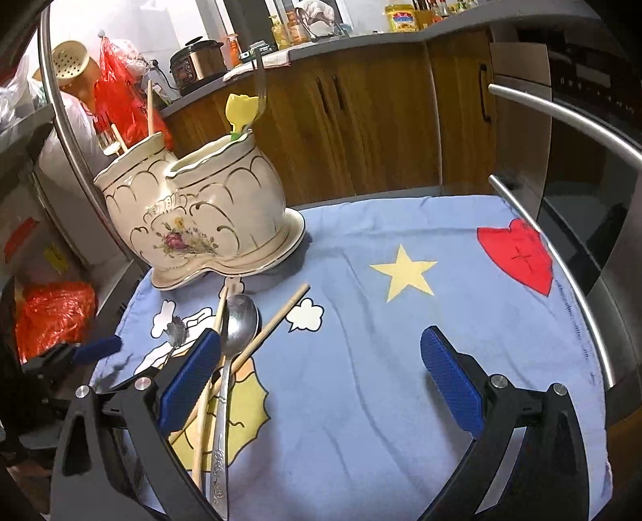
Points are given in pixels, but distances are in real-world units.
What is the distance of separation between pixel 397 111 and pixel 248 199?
917 millimetres

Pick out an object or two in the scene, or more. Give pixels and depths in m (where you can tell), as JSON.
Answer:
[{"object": "steel handle", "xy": [564, 118]}, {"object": "large spoon", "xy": [235, 320], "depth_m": 0.176}]

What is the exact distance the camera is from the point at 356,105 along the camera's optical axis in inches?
32.55

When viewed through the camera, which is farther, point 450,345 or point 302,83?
point 302,83

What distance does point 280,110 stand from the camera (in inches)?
33.92

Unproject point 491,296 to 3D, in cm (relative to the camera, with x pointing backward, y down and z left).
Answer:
(-14.3, 2.5, -11.9)

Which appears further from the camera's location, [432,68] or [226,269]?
[432,68]

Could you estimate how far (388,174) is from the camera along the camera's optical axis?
1.022m

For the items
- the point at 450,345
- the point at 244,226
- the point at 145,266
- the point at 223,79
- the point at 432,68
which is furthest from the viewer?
the point at 223,79

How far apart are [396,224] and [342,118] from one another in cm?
83.6

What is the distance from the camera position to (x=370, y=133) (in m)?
0.904

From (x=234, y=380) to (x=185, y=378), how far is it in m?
0.091

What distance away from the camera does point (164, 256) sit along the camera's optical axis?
0.651 feet

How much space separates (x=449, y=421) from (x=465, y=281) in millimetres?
101

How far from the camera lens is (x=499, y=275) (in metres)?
0.153

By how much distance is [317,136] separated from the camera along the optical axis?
935 mm

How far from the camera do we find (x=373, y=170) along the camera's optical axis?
3.353 ft

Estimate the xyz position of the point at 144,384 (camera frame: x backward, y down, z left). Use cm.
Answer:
(-6.0, 4.1, 5.9)
